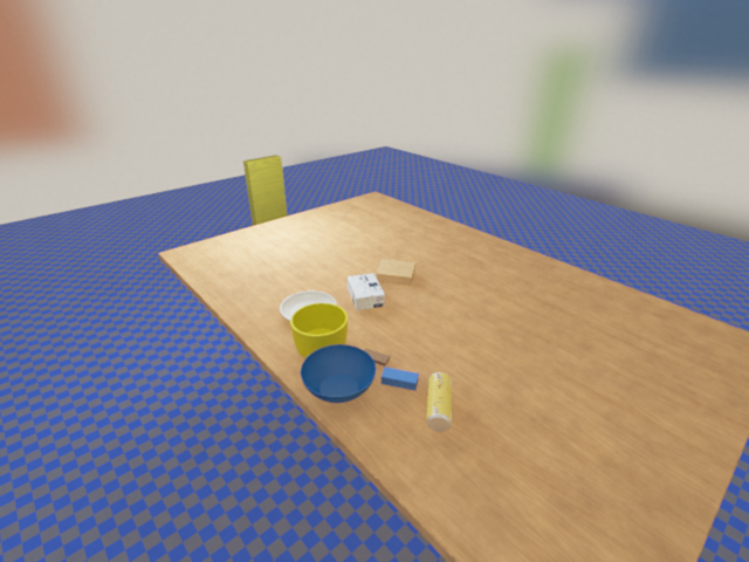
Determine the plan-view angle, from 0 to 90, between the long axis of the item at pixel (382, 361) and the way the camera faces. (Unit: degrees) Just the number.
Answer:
64
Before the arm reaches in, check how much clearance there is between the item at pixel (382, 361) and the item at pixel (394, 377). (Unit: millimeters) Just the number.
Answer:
28
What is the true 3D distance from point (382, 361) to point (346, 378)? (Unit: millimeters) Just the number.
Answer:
103
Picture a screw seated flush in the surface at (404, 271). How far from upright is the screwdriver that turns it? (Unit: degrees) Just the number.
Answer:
2
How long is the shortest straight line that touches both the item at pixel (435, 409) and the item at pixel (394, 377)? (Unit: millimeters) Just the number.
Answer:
27
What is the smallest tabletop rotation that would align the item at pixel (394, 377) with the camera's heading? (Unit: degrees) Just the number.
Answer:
76
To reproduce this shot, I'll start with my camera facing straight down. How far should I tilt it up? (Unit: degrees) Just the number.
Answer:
59
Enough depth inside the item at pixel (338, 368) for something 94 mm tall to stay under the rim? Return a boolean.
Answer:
false
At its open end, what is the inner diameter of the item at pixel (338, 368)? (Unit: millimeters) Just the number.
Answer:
172
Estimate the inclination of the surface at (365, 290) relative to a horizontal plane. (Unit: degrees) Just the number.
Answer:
1
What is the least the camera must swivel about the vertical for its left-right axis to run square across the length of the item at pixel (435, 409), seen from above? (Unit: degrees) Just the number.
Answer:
9
